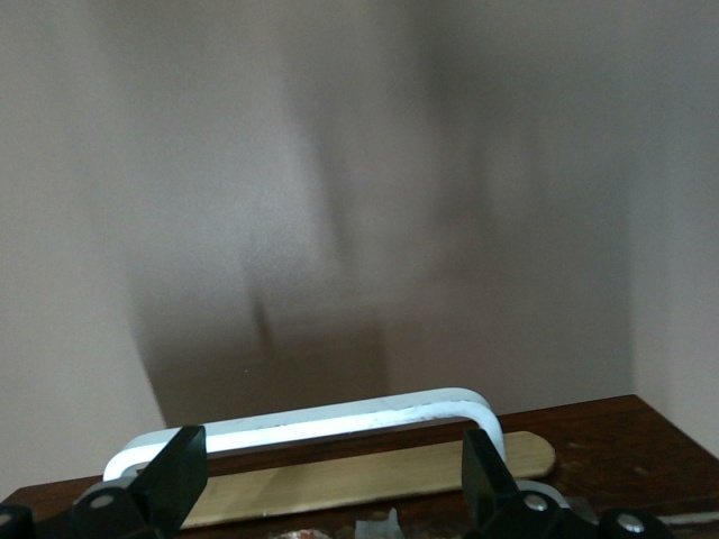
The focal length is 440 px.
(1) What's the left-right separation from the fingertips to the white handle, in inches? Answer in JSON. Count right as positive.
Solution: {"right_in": 0.3}
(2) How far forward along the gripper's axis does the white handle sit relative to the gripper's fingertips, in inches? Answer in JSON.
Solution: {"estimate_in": 0.5}
